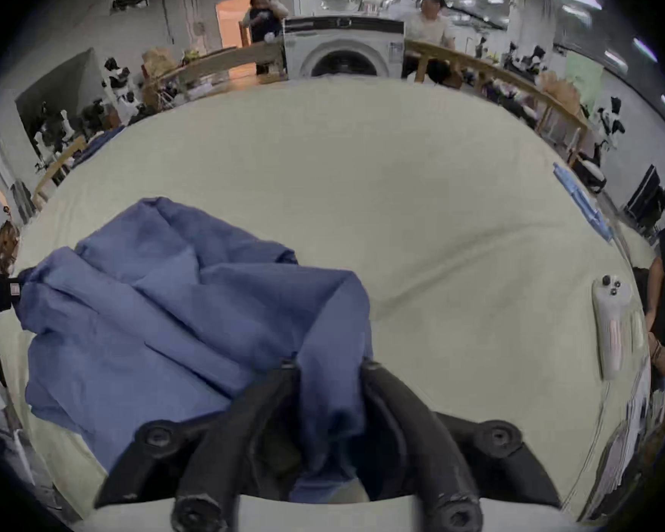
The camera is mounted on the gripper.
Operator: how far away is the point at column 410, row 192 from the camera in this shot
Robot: 7.6 inches
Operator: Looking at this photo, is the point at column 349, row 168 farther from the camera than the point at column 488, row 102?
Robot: No
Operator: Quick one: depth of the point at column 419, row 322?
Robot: 5.1 inches
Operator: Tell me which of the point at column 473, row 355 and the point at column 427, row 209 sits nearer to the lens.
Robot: The point at column 473, row 355
